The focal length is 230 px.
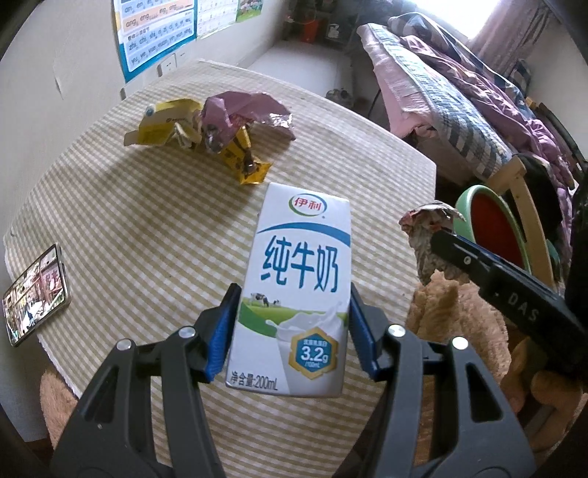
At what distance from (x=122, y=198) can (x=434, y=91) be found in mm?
686

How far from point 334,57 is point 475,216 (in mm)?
1965

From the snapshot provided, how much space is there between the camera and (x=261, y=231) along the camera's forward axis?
0.113 meters

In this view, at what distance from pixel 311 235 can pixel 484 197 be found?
15.73 inches

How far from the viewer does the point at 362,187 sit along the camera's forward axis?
0.877ft

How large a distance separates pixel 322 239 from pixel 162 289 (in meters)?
0.150

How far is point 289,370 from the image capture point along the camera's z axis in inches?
3.23

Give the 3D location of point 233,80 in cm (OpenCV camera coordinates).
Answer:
(-10.6, -27.2, 33.3)

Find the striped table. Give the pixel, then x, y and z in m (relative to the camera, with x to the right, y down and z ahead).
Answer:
(146, 228), at (-0.146, -0.003, 0.193)

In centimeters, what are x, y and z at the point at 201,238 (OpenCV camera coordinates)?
(-8.6, 0.7, 20.1)

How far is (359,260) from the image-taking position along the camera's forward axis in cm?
22.2

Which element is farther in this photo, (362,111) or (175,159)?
(362,111)

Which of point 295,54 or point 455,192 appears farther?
point 295,54

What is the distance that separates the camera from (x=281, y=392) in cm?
7.7

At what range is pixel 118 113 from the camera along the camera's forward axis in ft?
0.846

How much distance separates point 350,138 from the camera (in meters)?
0.305

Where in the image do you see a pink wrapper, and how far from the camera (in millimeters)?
(246, 110), 230 millimeters

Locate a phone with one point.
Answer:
(34, 294)

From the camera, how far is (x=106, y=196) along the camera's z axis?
196 mm

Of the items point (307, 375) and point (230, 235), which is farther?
point (230, 235)
